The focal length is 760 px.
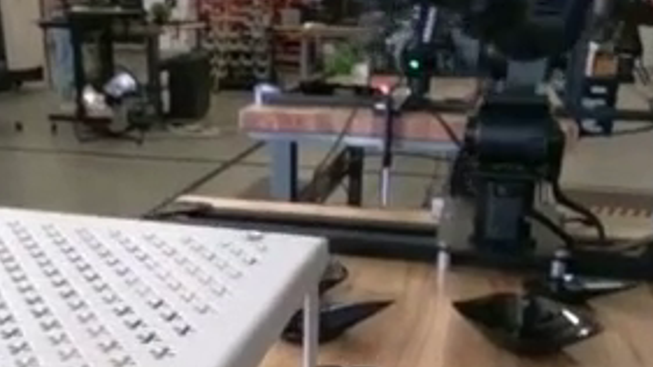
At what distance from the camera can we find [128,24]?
571.8cm

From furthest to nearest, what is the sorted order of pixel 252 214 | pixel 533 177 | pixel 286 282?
pixel 252 214, pixel 533 177, pixel 286 282

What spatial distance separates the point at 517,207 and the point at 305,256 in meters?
0.499

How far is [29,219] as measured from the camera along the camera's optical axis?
338 mm

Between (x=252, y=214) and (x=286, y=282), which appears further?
(x=252, y=214)

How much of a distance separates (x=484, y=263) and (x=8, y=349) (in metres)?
0.609

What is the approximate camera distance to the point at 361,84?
226.3cm

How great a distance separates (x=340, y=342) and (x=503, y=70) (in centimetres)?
28.6

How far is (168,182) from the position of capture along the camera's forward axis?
4.859 metres

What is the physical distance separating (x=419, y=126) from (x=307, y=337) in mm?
1592

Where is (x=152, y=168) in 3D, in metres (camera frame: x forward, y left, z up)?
(5.162, 1.199, 0.097)

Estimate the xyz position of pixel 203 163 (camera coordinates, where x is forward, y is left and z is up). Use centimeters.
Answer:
(529.6, 86.8, 12.9)

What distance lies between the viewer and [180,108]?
19.673ft

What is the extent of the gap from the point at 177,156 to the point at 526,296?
4.968 meters

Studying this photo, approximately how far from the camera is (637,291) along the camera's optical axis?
71.2 cm

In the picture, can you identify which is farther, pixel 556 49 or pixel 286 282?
pixel 556 49

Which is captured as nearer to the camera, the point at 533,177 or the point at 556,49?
the point at 556,49

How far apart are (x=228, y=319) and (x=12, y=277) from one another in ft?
0.296

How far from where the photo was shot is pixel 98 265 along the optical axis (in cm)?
28.3

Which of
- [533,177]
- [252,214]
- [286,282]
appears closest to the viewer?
[286,282]

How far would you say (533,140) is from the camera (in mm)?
710

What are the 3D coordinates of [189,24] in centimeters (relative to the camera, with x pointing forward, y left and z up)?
(558.0, 100.0, 113.6)

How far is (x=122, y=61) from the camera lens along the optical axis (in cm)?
590.6
